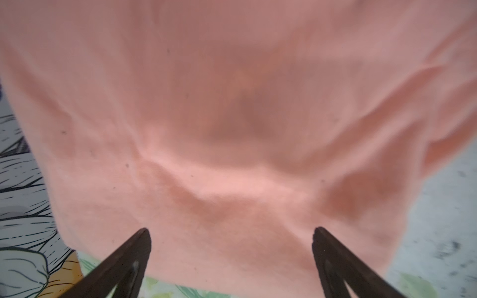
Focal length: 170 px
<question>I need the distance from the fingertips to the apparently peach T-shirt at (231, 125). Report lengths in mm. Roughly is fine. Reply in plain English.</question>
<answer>The apparently peach T-shirt is located 61 mm from the end effector's fingertips.</answer>
